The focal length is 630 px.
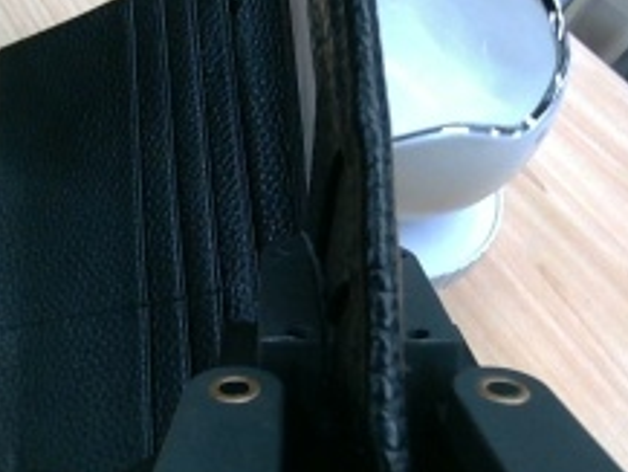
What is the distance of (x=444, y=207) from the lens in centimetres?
24.7

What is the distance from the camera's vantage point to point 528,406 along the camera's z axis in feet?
0.232

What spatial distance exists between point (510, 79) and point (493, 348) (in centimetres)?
11.5

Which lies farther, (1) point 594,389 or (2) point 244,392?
(1) point 594,389

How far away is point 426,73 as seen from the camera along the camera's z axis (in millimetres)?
294

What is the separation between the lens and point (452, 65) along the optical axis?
28.4 cm

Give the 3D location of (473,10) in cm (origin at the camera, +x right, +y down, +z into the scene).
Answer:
(6.6, -9.4, 26.6)

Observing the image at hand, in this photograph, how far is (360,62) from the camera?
7.9cm

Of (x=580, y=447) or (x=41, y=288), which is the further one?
(x=41, y=288)

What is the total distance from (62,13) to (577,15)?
1343 mm

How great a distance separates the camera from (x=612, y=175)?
1.340ft

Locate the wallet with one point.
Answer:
(348, 192)

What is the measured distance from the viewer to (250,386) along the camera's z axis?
0.245ft

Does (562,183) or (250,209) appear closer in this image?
(250,209)

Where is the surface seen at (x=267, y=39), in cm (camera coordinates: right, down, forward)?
(-1.3, -5.4, 17.2)

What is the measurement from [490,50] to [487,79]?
0.012 metres

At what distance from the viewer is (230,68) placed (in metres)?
0.170

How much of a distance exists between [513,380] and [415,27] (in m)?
0.245
